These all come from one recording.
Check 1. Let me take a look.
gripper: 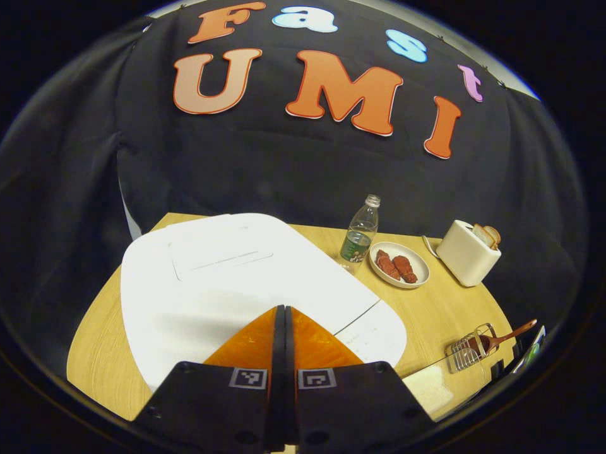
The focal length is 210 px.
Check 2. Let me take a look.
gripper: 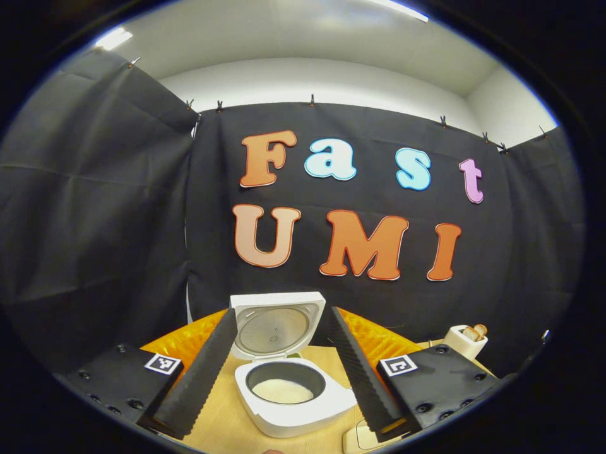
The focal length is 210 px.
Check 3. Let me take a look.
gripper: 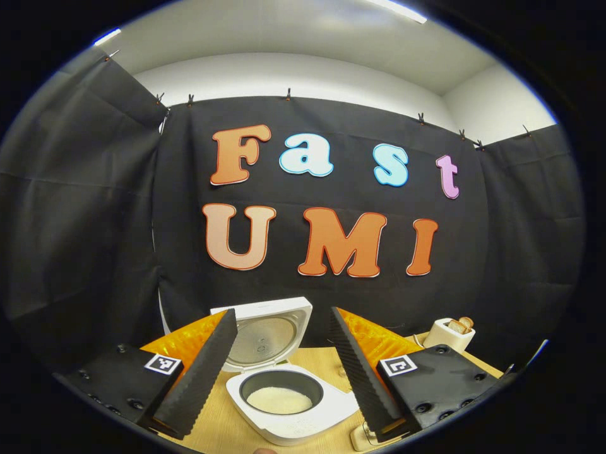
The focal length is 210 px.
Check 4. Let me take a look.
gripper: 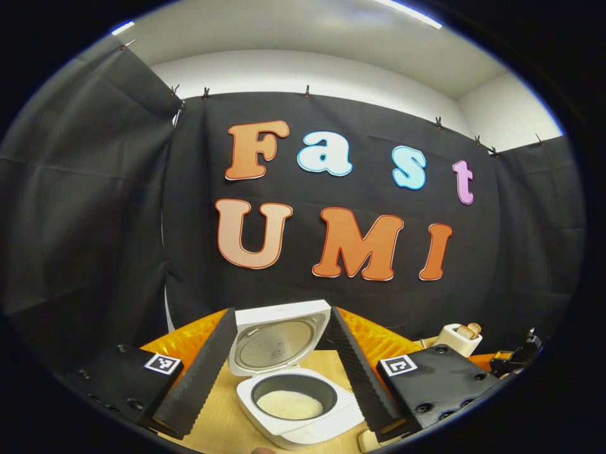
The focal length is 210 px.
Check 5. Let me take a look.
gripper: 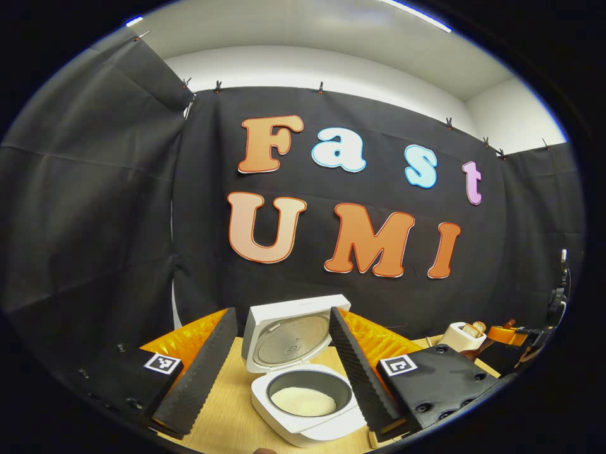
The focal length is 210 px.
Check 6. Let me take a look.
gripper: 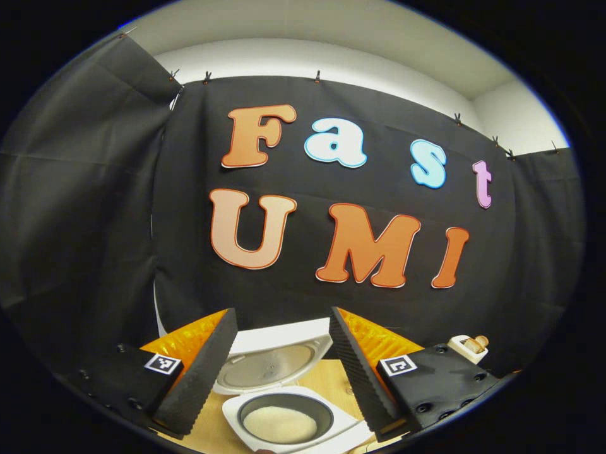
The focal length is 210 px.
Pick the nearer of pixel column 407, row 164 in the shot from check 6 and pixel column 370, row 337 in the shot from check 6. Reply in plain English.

From the camera's viewpoint, the closer of pixel column 407, row 164 in the shot from check 6 and pixel column 370, row 337 in the shot from check 6 is pixel column 370, row 337 in the shot from check 6.

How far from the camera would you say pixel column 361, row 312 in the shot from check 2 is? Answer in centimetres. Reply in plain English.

Pixel column 361, row 312 in the shot from check 2 appears at a camera distance of 80.0 cm.

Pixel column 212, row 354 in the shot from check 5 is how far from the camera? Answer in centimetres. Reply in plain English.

Pixel column 212, row 354 in the shot from check 5 has a depth from the camera of 8.7 cm.

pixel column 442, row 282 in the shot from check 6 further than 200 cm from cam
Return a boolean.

false

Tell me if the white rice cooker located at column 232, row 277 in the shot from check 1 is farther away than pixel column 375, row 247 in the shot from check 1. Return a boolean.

false

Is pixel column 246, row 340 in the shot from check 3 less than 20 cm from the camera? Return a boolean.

false

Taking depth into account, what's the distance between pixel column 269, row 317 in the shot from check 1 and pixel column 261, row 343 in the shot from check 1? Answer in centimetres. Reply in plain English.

The distance of pixel column 269, row 317 in the shot from check 1 from pixel column 261, row 343 in the shot from check 1 is about 3.2 cm.

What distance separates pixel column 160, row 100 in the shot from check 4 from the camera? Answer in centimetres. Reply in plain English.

From the look of it, pixel column 160, row 100 in the shot from check 4 is 56.5 cm from the camera.

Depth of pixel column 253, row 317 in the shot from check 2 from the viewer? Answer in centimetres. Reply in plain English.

The z-distance from the camera to pixel column 253, row 317 in the shot from check 2 is 37.8 cm.

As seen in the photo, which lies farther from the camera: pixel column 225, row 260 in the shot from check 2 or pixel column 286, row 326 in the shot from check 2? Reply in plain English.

Ranking pixel column 225, row 260 in the shot from check 2 and pixel column 286, row 326 in the shot from check 2 by depth, the farther comes out as pixel column 225, row 260 in the shot from check 2.

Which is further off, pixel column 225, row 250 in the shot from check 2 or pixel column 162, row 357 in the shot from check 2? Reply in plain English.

Between pixel column 225, row 250 in the shot from check 2 and pixel column 162, row 357 in the shot from check 2, the greater distance from the camera belongs to pixel column 225, row 250 in the shot from check 2.

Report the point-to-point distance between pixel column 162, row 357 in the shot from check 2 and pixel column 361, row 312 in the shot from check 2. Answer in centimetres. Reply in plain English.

The distance separating pixel column 162, row 357 in the shot from check 2 and pixel column 361, row 312 in the shot from check 2 is roughly 88.8 cm.

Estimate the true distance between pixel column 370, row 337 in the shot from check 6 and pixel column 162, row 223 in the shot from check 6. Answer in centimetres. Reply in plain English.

A straight line from pixel column 370, row 337 in the shot from check 6 to pixel column 162, row 223 in the shot from check 6 would be 80.8 cm long.

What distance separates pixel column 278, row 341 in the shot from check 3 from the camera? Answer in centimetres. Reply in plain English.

From the look of it, pixel column 278, row 341 in the shot from check 3 is 40.5 cm from the camera.

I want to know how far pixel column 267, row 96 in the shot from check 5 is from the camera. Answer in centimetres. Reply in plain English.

The camera is separated from pixel column 267, row 96 in the shot from check 5 by 78.0 cm.

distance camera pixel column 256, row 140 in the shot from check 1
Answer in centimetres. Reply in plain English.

Pixel column 256, row 140 in the shot from check 1 appears at a camera distance of 55.5 cm.

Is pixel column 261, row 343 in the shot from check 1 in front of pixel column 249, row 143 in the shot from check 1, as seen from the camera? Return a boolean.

true

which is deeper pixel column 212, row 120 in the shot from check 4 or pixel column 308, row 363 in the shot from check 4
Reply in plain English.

Looking at pixel column 212, row 120 in the shot from check 4 and pixel column 308, row 363 in the shot from check 4, the one further back is pixel column 212, row 120 in the shot from check 4.

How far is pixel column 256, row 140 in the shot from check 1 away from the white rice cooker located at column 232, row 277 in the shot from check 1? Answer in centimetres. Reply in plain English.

The Euclidean distance from pixel column 256, row 140 in the shot from check 1 to the white rice cooker located at column 232, row 277 in the shot from check 1 measures 51.6 cm.

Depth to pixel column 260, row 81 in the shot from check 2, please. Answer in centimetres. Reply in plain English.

The distance between the camera and pixel column 260, row 81 in the shot from check 2 comes out to 93.5 cm.

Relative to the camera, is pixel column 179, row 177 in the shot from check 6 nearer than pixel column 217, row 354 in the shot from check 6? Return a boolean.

false

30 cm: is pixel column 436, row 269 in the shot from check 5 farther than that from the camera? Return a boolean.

true

